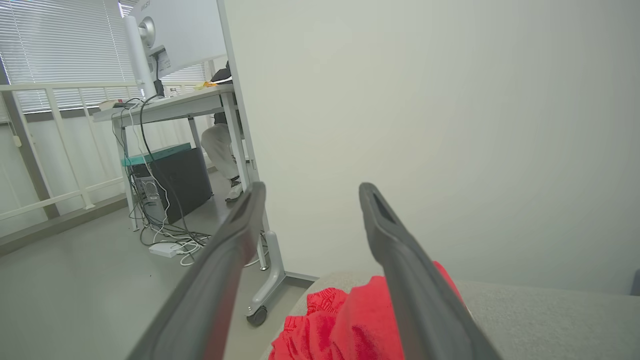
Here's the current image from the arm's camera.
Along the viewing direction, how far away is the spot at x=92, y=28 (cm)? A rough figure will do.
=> 196
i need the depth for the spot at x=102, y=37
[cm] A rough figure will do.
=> 203
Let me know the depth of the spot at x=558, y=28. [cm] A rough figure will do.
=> 43
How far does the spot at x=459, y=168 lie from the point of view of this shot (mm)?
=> 568
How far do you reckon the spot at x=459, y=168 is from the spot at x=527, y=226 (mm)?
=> 198
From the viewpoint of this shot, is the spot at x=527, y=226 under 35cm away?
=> nope
